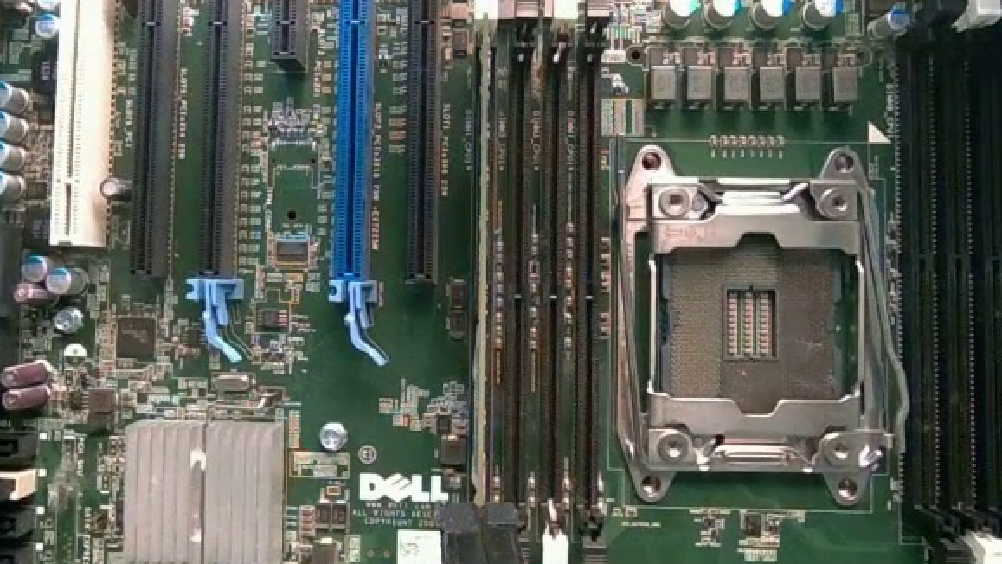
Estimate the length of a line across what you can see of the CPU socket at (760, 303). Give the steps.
True span ≈ 8.4 cm
Endpoints: (758, 471), (763, 181)
Apparent span = √((763 - 758)² + (471 - 181)²) = 290 px
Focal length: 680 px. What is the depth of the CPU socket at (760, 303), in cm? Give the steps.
Depth = focal length · true span / apparent span = 680 · 8.4 / 290 = 19.7 cm
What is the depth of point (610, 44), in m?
0.21
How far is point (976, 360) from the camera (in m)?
0.20
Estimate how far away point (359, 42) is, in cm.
20.0
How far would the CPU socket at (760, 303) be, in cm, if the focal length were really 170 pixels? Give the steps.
Depth = focal length · true span / apparent span = 170 · 8.4 / 290 = 4.9 cm
